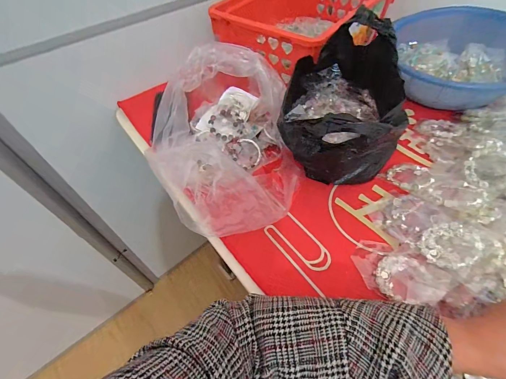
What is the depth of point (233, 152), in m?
0.343
